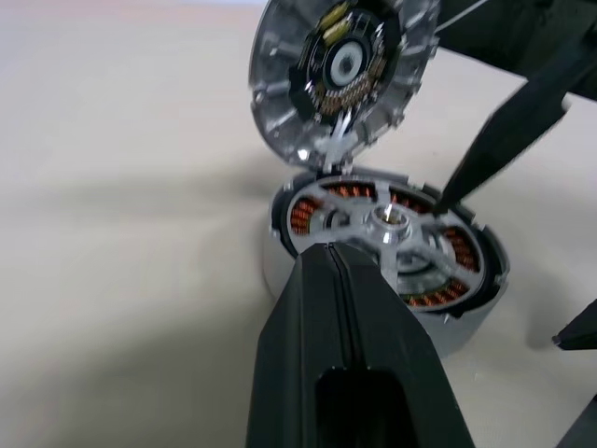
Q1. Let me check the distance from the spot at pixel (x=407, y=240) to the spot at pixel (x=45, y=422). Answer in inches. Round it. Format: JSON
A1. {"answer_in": 5}

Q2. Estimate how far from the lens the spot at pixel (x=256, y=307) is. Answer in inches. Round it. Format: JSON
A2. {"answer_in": 6}

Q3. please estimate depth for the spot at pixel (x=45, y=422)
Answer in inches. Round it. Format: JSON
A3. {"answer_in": 4}

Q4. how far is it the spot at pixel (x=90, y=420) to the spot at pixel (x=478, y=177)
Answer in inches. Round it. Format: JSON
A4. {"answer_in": 6}

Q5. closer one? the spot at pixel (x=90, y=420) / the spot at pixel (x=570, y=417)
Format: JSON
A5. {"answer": "spot at pixel (x=90, y=420)"}

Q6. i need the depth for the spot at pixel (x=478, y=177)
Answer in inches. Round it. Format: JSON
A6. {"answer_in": 5}

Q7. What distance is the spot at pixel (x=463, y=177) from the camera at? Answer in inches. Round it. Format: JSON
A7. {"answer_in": 5}

